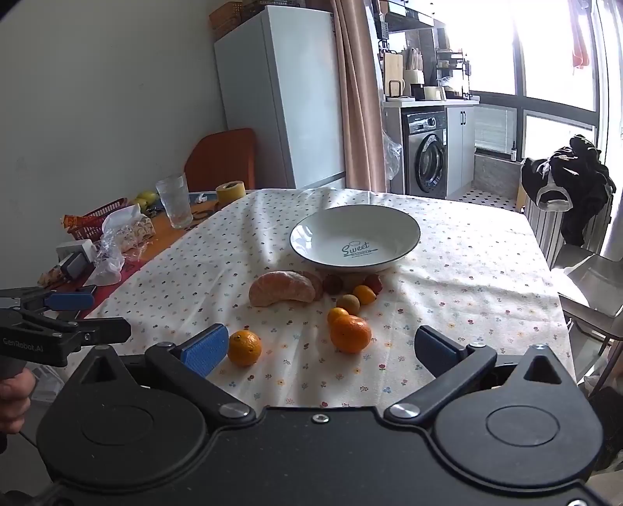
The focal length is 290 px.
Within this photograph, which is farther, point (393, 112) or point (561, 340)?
point (393, 112)

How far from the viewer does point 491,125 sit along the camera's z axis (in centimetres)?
229.5

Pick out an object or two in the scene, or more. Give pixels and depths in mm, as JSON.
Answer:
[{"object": "bowl", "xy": [355, 238], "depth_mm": 501}]

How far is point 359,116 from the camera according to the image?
130.0 cm

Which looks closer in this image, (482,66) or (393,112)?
(393,112)

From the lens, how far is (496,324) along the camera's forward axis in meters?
0.295

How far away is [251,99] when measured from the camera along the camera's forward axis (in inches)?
47.12

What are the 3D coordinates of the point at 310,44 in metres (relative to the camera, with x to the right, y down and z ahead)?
(-0.041, -0.954, 1.048)

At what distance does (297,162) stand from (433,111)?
1.247 metres

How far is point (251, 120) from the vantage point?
1.269 metres

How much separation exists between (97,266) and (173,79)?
1182 mm

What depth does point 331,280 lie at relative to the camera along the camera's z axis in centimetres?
38.3

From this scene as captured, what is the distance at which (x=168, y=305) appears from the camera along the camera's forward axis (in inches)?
15.91

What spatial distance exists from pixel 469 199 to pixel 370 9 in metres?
1.859

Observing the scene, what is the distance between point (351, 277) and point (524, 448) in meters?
0.347

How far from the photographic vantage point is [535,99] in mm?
1785

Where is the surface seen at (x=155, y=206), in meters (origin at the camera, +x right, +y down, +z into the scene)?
(-0.562, -0.171, 0.866)

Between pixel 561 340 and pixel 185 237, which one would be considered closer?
pixel 561 340
